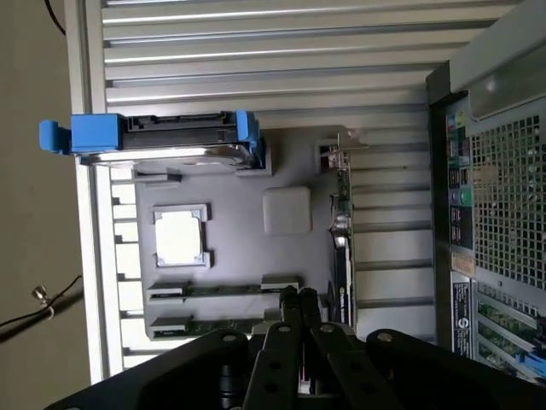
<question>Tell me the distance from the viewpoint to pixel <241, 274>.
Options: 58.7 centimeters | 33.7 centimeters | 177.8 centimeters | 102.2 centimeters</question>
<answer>33.7 centimeters</answer>
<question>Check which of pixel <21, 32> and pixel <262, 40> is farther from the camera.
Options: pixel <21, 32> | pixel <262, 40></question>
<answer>pixel <21, 32></answer>
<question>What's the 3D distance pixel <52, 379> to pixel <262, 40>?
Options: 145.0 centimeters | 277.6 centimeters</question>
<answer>145.0 centimeters</answer>
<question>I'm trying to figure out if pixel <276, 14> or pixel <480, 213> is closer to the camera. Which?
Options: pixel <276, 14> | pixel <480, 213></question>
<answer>pixel <480, 213></answer>
